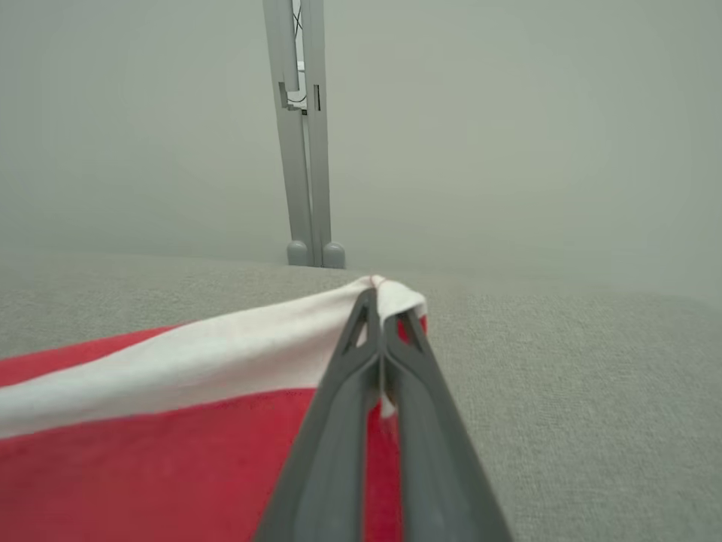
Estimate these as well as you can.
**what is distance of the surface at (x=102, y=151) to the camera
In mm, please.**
Around 648 mm.

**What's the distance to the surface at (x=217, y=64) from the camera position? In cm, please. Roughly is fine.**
Around 55 cm.

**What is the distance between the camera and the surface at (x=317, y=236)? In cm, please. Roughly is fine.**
Around 69 cm.

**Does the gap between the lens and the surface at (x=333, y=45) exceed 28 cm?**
Yes.

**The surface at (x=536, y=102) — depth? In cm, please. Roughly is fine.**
Around 51 cm.

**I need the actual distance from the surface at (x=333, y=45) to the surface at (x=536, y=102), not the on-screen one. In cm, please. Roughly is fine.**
Around 30 cm.

